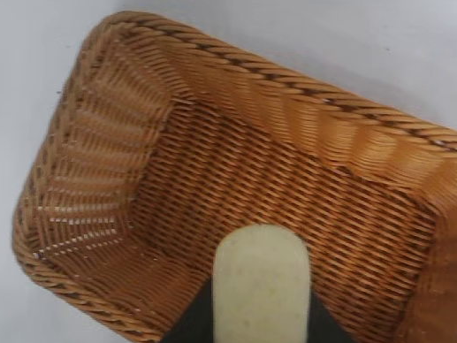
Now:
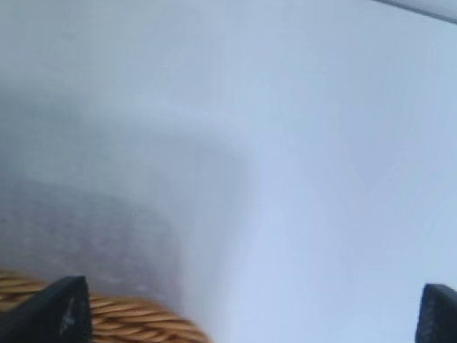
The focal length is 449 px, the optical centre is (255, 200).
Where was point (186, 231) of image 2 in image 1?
out of view
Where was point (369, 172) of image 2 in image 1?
out of view
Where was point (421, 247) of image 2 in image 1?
out of view
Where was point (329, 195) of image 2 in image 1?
out of view
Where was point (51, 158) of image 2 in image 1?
[353, 34]
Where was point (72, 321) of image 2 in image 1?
on the gripper
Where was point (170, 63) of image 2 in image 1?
out of view
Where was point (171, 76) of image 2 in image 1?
out of view
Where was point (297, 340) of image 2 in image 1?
out of view
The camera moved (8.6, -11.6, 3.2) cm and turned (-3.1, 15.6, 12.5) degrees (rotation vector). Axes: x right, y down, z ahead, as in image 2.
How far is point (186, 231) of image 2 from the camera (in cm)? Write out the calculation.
Same point in image 1: out of view, so can't triangulate
Depth ≈ 30.5 cm
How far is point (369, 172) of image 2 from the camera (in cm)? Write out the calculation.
Same point in image 1: out of view, so can't triangulate
Depth ≈ 31.9 cm
